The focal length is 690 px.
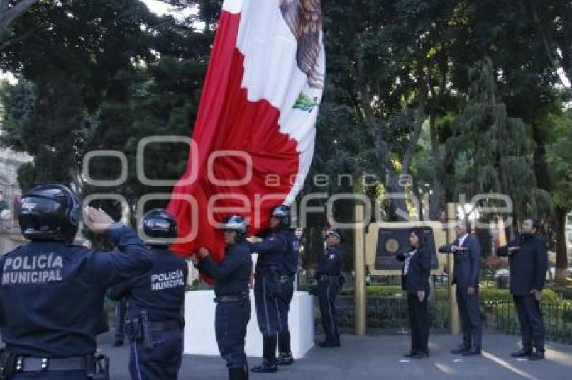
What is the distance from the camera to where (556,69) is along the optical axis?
18.4 metres

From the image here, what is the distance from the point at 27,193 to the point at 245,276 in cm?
384

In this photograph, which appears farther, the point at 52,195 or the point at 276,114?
the point at 276,114

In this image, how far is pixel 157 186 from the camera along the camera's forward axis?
52.1 ft

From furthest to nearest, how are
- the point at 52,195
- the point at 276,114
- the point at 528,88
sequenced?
the point at 528,88, the point at 276,114, the point at 52,195

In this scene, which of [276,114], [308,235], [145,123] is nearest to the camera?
[276,114]

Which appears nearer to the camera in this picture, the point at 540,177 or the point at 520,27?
the point at 520,27

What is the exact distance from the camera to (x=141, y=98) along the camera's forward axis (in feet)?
55.9

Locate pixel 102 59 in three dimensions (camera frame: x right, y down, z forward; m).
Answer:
(-5.15, -3.66, 19.44)

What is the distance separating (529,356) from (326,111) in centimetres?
694

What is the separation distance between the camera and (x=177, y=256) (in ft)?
20.0

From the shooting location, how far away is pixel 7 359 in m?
3.52

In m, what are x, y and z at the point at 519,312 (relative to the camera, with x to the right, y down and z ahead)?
(3.43, 1.79, 10.18)

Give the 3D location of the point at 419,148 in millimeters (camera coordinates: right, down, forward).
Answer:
(5490, -1704, 28473)

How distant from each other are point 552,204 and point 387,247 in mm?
11022

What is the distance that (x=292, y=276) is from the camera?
30.9 ft

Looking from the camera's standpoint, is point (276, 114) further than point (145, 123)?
No

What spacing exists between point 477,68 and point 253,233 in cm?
1193

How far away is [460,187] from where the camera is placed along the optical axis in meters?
21.3

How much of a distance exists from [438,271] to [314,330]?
2896mm

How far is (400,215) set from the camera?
21360mm

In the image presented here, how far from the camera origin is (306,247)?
81.7 ft

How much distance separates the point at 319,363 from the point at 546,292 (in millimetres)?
13286
